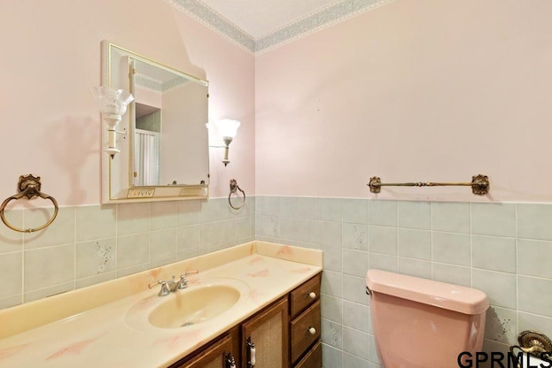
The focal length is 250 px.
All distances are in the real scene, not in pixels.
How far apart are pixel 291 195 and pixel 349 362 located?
1036 mm

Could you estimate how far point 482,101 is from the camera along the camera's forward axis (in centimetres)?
111

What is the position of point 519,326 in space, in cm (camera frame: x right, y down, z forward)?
(102, 60, 104)

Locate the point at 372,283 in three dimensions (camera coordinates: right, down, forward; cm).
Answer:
(46, 47, 118)

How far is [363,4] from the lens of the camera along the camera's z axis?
4.69 feet

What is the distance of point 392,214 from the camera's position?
51.8 inches

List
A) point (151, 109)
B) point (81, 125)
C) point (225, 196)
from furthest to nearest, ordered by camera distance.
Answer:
point (225, 196) > point (151, 109) > point (81, 125)

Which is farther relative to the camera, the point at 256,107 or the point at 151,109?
the point at 256,107

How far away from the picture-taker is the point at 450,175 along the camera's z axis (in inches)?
46.3

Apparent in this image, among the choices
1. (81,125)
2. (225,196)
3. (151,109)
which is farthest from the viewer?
(225,196)

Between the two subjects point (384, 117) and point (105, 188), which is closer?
point (105, 188)

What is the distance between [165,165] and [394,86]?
1.28 m

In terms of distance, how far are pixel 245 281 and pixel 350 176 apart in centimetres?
83

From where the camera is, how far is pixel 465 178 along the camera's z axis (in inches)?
45.1

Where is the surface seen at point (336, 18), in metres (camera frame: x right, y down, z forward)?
(0.37, -1.01, 1.52)

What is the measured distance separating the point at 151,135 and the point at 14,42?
1.75 ft

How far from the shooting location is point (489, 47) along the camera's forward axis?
1.10 metres

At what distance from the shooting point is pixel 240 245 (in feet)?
5.56

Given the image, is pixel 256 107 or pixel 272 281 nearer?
pixel 272 281

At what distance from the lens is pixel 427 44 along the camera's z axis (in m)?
1.24

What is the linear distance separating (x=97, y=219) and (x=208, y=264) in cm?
64

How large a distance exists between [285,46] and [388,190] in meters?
1.19

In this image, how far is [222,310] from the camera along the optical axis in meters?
1.21
